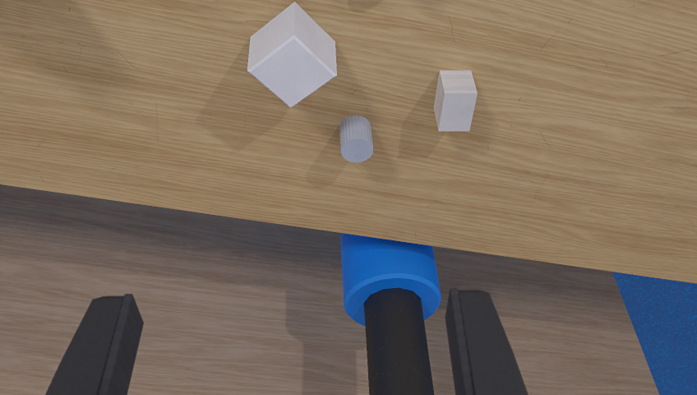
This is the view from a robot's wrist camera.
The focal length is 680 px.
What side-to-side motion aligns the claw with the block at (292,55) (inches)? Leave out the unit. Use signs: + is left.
0.7

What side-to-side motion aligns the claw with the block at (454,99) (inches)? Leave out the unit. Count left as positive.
-3.3

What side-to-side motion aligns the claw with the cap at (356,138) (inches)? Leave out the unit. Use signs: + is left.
-0.8

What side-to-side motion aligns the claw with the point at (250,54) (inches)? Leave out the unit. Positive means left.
1.8

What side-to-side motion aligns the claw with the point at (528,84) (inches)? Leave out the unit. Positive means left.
-5.5

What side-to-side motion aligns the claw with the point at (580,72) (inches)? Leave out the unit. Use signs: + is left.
-6.8

